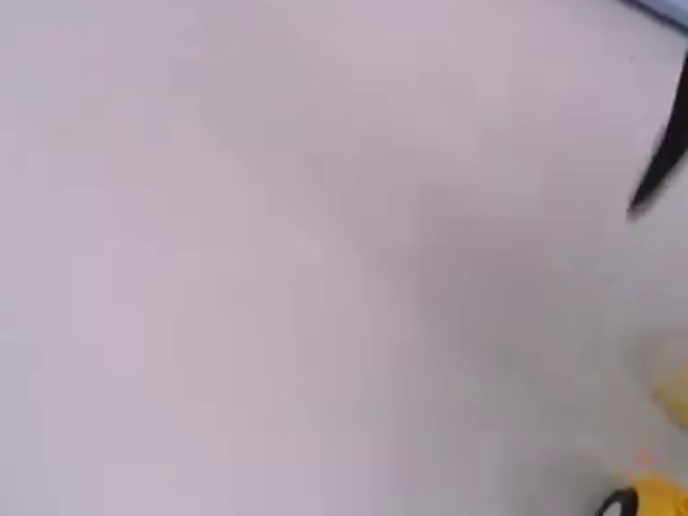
How far back from the lens is pixel column 644, row 341?
Answer: Pixel column 644, row 341 sits about 32.4 cm away.
How far back from the lens is pixel column 468, row 138?
Answer: Pixel column 468, row 138 sits about 37.7 cm away.
How far back from the lens is pixel column 480, row 43?
Answer: Pixel column 480, row 43 sits about 43.0 cm away.
How far back from the lens is pixel column 194, row 466?
Answer: Pixel column 194, row 466 sits about 24.6 cm away.
